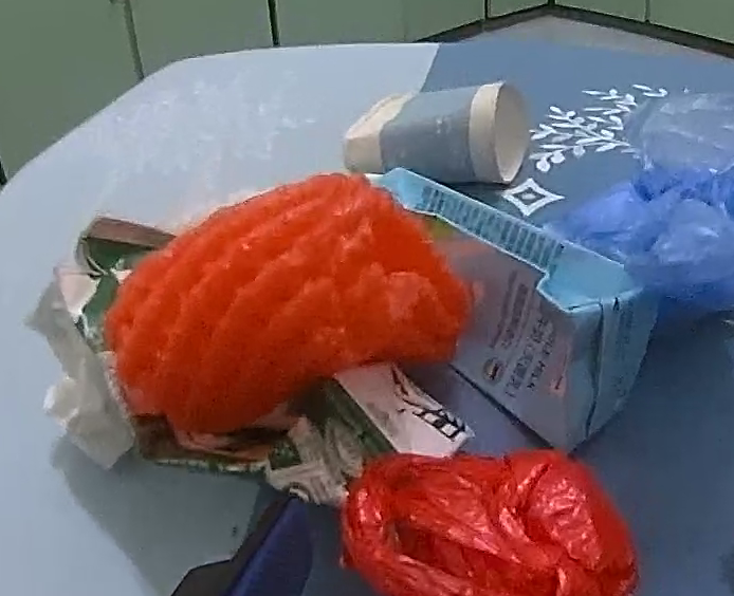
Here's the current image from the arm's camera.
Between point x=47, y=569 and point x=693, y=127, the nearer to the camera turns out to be point x=47, y=569.
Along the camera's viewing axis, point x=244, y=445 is 6.0 in out.
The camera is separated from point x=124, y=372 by 5.6 in.
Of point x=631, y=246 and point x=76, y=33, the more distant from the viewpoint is point x=76, y=33.
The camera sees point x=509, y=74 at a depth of 17.9 in.
